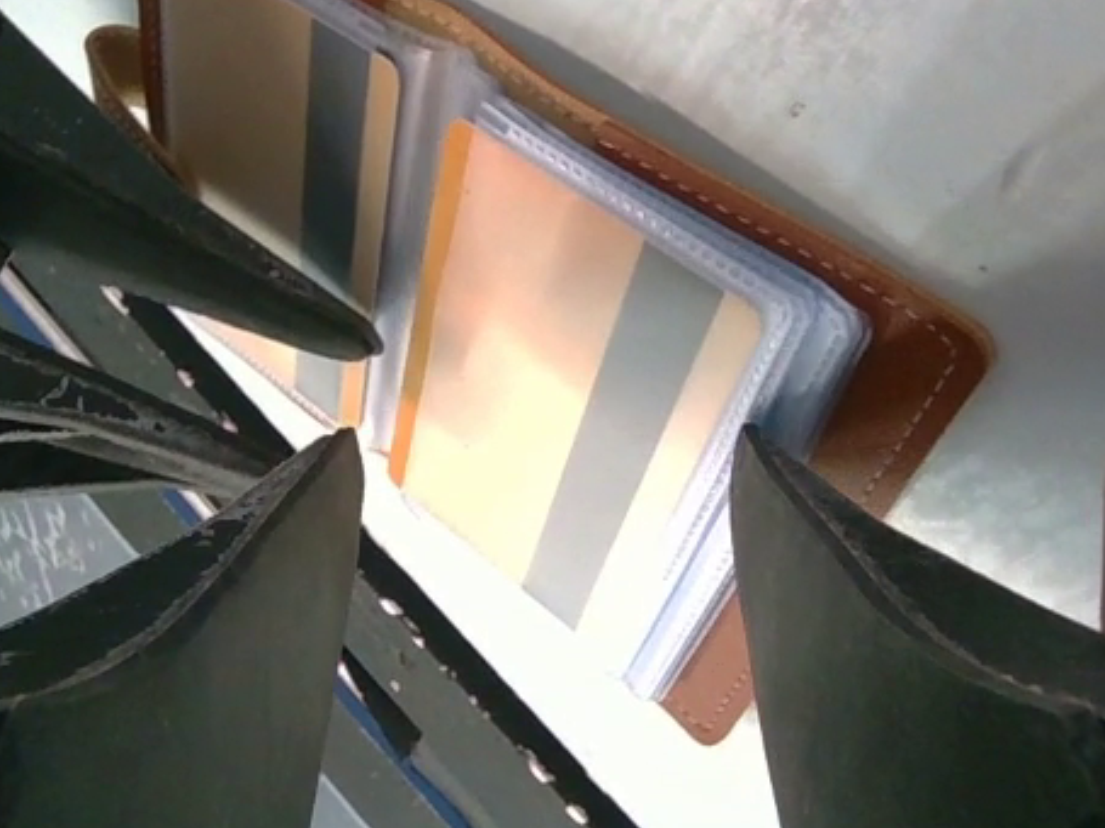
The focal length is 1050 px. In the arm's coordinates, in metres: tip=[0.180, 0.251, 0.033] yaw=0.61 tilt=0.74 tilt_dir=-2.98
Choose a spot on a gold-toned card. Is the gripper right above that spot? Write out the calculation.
Gold-toned card: at (579, 360)
Going straight down, the gripper lands at: (606, 406)
Gap right in the picture ≈ -0.005 m
Gap up in the picture ≈ 0.006 m
Picture right, in the arm's axes = (cos(yaw), sin(yaw)) = (cos(0.61), sin(0.61)) = (0.820, 0.573)
Picture up, in the arm's axes = (-sin(yaw), cos(yaw)) = (-0.573, 0.820)
Move = gap right × picture right + gap up × picture up = -0.005 × (0.820, 0.573) + 0.006 × (-0.573, 0.820) = (-0.008, 0.002) m
New position = tip + move = (0.180, 0.251) + (-0.008, 0.002) = (0.172, 0.253) m
Distance to move = √((-0.008)² + 0.002²) = 0.008 m
Lined up (within 0.02 m)? 0.008 < 0.02, so yes
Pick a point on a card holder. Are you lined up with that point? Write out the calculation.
Card holder: at (921, 363)
Going straight down, the gripper lands at: (606, 406)
Gap right in the picture ≈ 0.042 m
Gap up in the picture ≈ 0.024 m
Picture right, in the arm's axes = (cos(yaw), sin(yaw)) = (cos(0.61), sin(0.61)) = (0.820, 0.573)
Picture up, in the arm's axes = (-sin(yaw), cos(yaw)) = (-0.573, 0.820)
Move = gap right × picture right + gap up × picture up = 0.042 × (0.820, 0.573) + 0.024 × (-0.573, 0.820) = (0.021, 0.044) m
New position = tip + move = (0.180, 0.251) + (0.021, 0.044) = (0.201, 0.295) m
Distance to move = √(0.021² + 0.044²) = 0.049 m
Lined up (within 0.02 m)? 0.049 ≥ 0.02, so no
